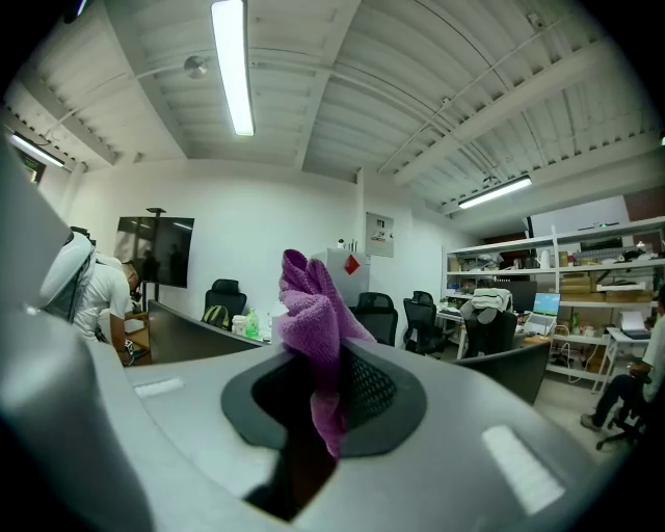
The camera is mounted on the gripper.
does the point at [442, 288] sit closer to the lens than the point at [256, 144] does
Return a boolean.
false
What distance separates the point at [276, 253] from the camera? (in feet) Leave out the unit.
5.8
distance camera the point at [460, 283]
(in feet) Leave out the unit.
8.4
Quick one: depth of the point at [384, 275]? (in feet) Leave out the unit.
6.4
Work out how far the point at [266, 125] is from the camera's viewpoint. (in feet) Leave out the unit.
4.3
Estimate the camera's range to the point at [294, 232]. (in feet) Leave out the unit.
6.0
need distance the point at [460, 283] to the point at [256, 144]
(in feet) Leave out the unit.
13.4
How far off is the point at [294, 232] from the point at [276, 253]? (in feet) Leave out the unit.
1.1
